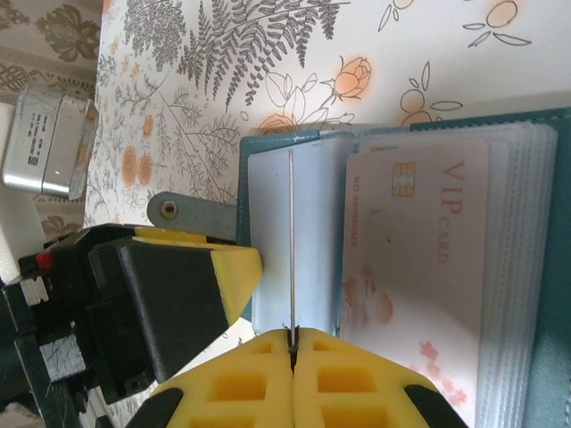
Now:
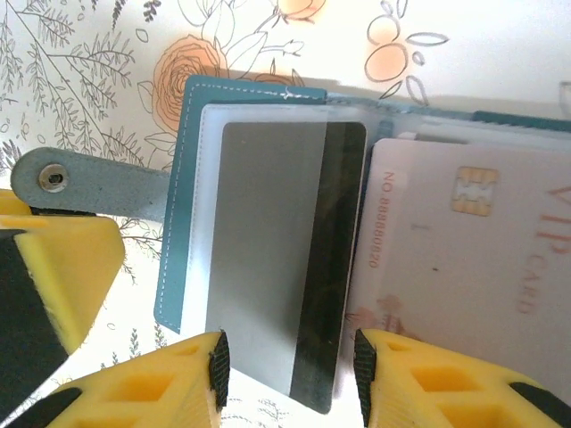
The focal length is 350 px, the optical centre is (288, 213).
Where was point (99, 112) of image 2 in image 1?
[217, 173]
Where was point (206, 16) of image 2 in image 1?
[286, 99]
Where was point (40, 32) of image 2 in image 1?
[181, 118]
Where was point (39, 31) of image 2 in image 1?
[181, 117]
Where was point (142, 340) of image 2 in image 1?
hidden
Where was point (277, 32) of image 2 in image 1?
[334, 108]
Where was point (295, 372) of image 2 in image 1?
hidden
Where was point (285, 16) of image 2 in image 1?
[340, 95]
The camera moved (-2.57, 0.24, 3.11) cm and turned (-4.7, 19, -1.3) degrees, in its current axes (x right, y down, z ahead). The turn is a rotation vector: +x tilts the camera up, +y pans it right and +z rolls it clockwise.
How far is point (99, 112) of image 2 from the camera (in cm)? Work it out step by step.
In image 1: (217, 173)
Lens distortion: small
Without the rotation = (217, 173) rotated by (4.7, -19, 1.3) degrees = (81, 132)
Parallax in y = 132 − 112 = 20 px
Pixels from centre = 132 − 213 = -81 px
Depth = (focal length × move down − pixels from centre × move ahead) / parallax = (350 × 0.24 − (-81) × 3.11) / 20 = (84 − (-251.91)) / 20 = 335.91 / 20 = 16.8 cm
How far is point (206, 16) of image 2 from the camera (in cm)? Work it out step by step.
In image 1: (286, 99)
Lens distortion: small
Without the rotation = (286, 99) rotated by (4.7, -19, 1.3) degrees = (166, 57)
Parallax in y = 57 − 16 = 41 px
Pixels from centre = 57 − 213 = -156 px
Depth = (focal length × move down − pixels from centre × move ahead) / parallax = (350 × 0.24 − (-156) × 3.11) / 41 = (84 − (-485.16)) / 41 = 569.16 / 41 = 13.9 cm
